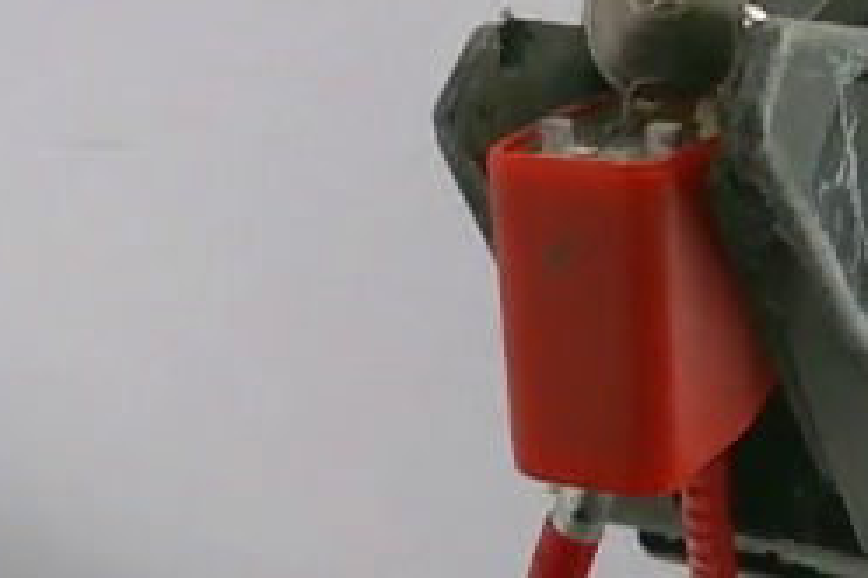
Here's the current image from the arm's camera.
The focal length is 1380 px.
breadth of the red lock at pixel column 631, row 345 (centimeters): 2.1
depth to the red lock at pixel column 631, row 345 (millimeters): 111
